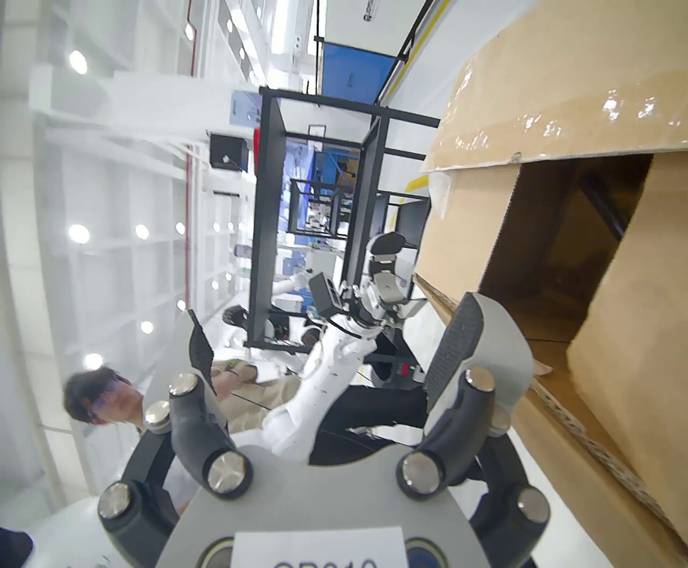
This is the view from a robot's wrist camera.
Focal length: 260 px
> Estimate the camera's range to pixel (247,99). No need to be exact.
3.3 metres.
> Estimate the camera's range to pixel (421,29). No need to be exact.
2.4 metres.
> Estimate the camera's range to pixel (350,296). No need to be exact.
0.5 metres.
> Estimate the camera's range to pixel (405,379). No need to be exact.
1.6 metres.
